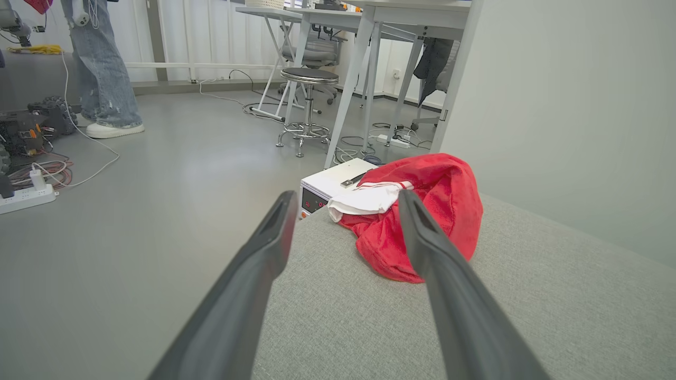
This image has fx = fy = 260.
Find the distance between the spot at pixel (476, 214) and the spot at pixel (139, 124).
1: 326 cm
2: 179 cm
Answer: 2
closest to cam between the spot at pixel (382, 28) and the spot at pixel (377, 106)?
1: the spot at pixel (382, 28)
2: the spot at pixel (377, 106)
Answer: 1
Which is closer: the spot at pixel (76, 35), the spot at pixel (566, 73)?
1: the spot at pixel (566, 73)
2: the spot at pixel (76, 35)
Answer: 1
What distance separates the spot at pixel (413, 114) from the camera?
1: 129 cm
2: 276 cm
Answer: 2
